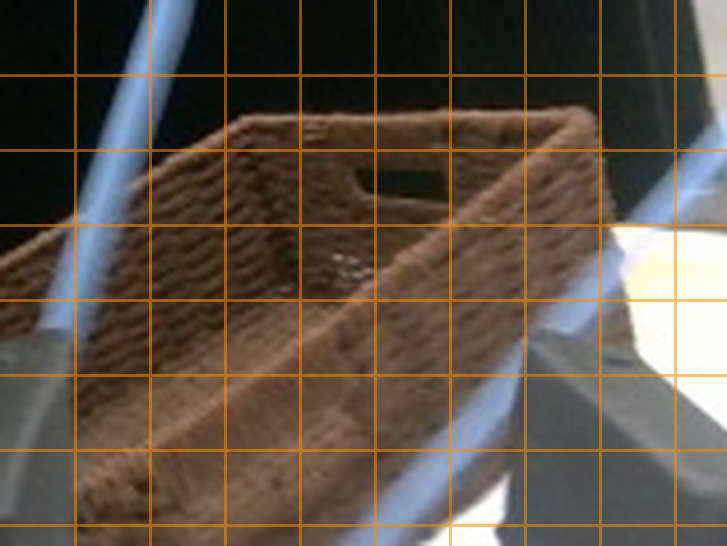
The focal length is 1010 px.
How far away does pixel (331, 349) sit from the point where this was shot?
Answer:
approx. 0.362 m
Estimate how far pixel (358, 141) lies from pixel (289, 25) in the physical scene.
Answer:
approx. 0.946 m
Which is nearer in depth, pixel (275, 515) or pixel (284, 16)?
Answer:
pixel (275, 515)
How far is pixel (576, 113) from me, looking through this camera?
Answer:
approx. 0.435 m
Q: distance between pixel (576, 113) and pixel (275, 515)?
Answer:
approx. 0.206 m
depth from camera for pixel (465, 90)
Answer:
approx. 1.631 m
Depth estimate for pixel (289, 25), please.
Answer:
approx. 1.448 m
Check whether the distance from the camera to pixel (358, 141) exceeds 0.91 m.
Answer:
no
